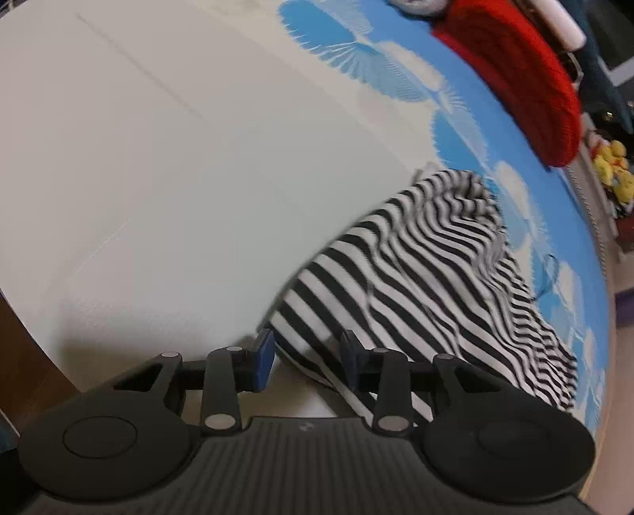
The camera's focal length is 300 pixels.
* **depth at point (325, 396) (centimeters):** 18.6
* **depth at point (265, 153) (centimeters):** 22.6
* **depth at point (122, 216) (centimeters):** 16.3
